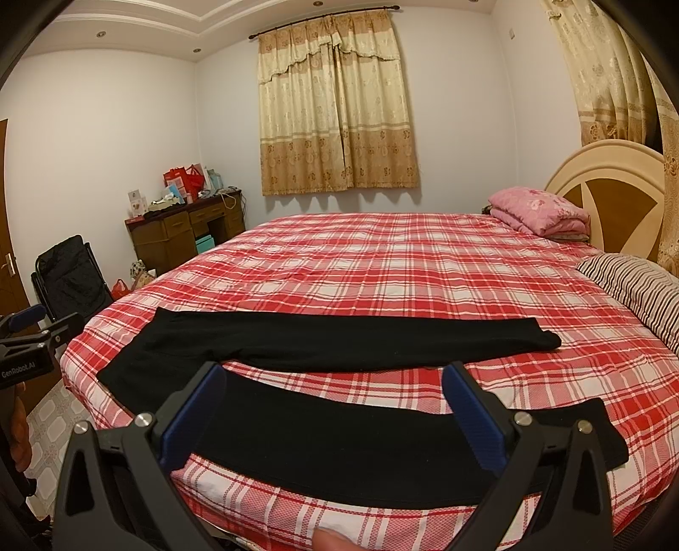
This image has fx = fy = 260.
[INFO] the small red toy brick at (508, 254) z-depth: small red toy brick not visible
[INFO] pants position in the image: (340, 339)
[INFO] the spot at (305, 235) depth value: 1.13 m
